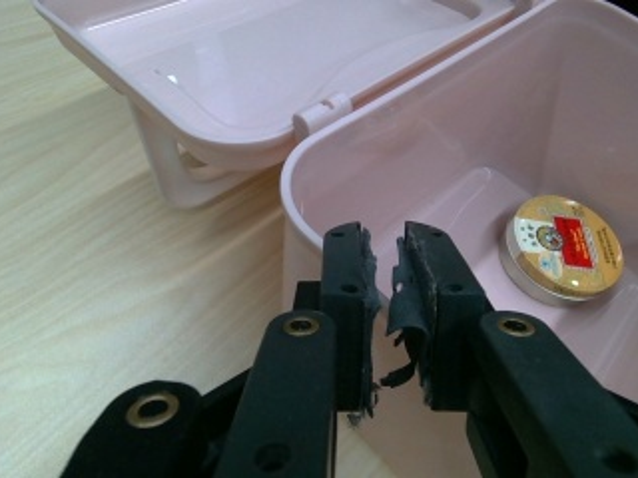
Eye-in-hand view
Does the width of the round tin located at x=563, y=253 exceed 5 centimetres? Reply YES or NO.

YES

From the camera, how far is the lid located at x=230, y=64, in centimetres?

20.7 centimetres

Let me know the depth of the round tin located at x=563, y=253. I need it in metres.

0.257 metres

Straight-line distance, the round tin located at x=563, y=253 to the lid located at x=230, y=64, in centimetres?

21.3 centimetres

